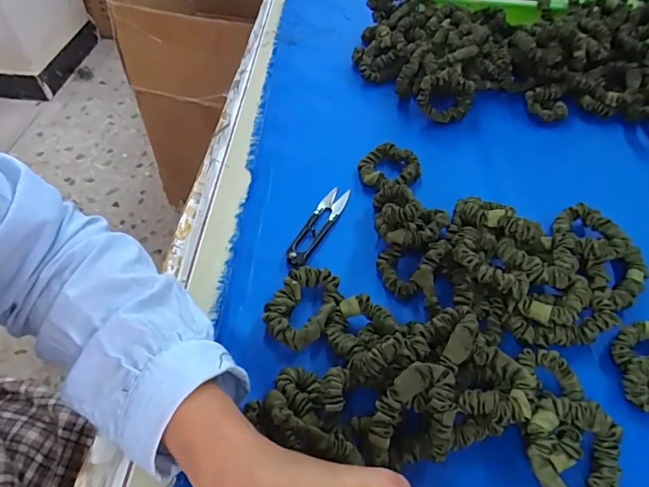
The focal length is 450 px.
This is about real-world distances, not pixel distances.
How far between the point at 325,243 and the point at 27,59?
1.589 meters

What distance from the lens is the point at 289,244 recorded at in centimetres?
39.8

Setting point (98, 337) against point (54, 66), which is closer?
point (98, 337)

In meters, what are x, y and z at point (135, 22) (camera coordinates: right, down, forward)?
(-0.388, -0.454, 0.903)

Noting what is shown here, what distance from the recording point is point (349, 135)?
0.501 m

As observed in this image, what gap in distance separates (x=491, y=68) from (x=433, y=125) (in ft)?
0.348

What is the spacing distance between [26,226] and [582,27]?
1.998 ft

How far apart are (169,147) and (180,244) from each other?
84.2 cm

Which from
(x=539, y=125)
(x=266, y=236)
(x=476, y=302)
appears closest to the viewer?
(x=476, y=302)

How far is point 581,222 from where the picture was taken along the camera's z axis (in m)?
0.411

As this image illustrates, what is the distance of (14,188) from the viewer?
0.289 m

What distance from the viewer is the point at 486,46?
1.847 feet

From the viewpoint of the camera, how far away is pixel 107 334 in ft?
0.867

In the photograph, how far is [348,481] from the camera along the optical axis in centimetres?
21.0

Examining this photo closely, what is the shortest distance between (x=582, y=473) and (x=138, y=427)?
263mm

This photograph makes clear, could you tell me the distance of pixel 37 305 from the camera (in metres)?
0.300

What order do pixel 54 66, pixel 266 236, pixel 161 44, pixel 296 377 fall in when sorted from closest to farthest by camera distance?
pixel 296 377, pixel 266 236, pixel 161 44, pixel 54 66

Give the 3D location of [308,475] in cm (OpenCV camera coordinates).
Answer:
(-0.7, 10.6, 21.2)

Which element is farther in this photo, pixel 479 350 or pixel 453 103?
pixel 453 103

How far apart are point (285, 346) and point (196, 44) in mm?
772

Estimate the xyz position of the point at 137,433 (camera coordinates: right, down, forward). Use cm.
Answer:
(-10.2, 10.3, 25.0)

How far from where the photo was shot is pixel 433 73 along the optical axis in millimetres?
488

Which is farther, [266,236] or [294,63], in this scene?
[294,63]
